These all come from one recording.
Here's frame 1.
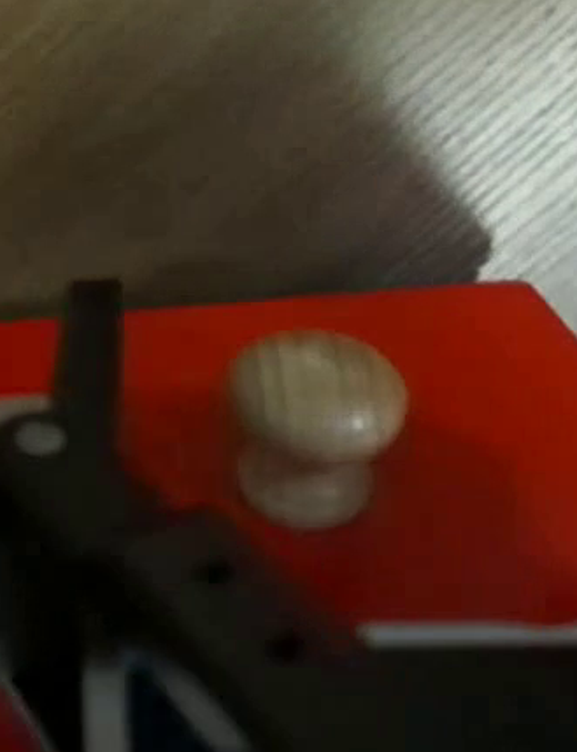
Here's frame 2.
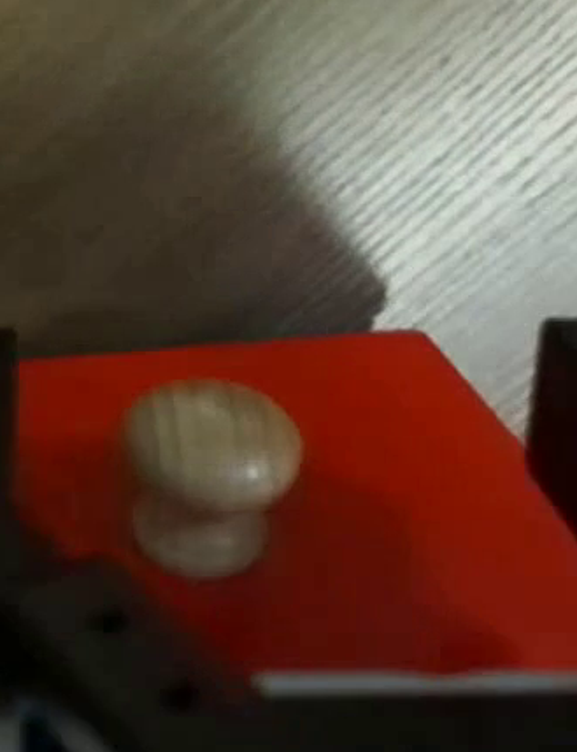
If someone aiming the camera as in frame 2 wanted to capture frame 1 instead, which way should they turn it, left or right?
Left.

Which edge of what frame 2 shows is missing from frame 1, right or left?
Right.

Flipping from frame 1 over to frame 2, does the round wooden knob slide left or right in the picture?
Left.

